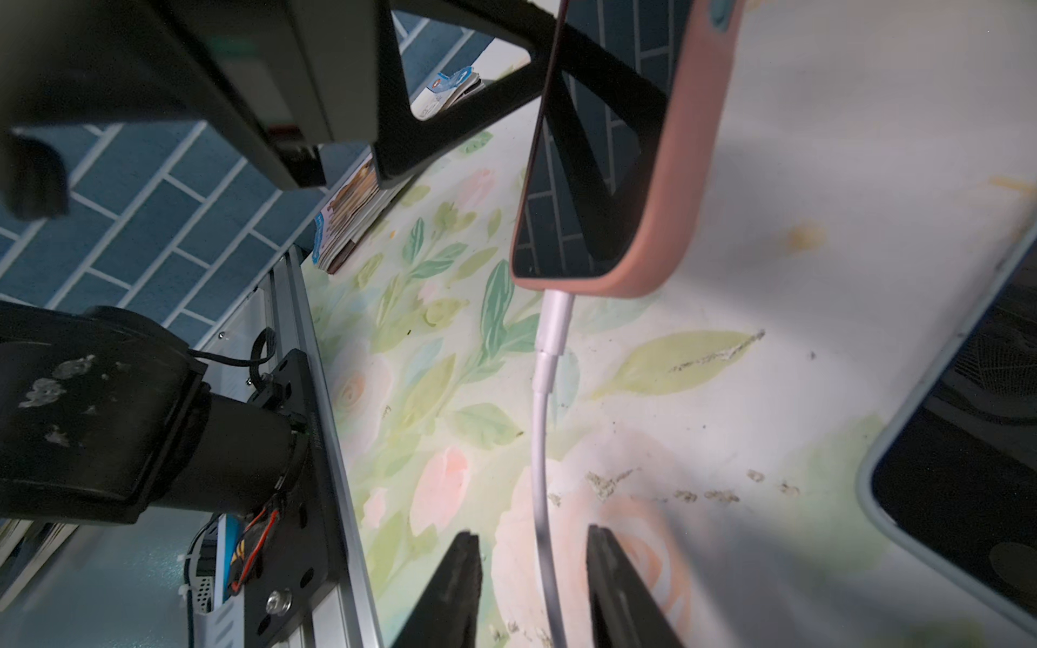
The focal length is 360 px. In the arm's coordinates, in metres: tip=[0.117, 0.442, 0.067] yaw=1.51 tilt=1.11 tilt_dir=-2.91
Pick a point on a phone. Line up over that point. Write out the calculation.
Phone: pixel (948, 471)
Spot straight below the gripper: (604, 557)
Gap right in the picture ≈ 0.101 m
Gap up in the picture ≈ 0.016 m
Picture right, in the arm's axes = (cos(yaw), sin(yaw)) = (cos(1.51), sin(1.51)) = (0.061, 0.998)
Picture up, in the arm's axes = (-sin(yaw), cos(yaw)) = (-0.998, 0.061)
Move = gap right × picture right + gap up × picture up = 0.101 × (0.061, 0.998) + 0.016 × (-0.998, 0.061) = (-0.010, 0.102) m
Goal = tip + move = (0.117, 0.442) + (-0.010, 0.102) = (0.107, 0.544) m
Length of the move = √((-0.010)² + 0.102²) = 0.102 m
Lined up before the move (within 0.02 m)? 0.102 ≥ 0.02, so no
